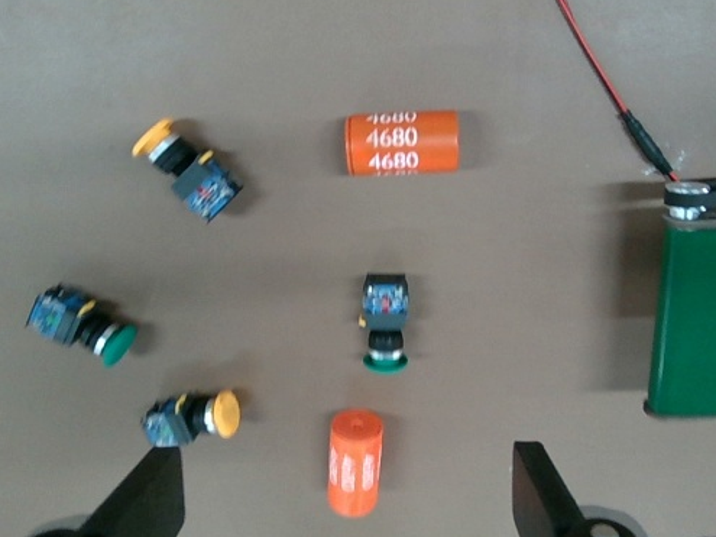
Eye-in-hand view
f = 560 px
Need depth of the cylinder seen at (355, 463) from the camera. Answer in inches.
It's about 19.1 in away.

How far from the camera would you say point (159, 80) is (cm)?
It's roughly 42.8 cm from the lens.

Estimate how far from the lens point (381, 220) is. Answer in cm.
Looks like 45.4 cm.

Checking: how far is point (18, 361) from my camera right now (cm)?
About 52.8 cm from the camera.

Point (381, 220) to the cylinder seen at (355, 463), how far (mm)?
Close to 209 mm.

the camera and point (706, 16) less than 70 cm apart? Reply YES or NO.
YES

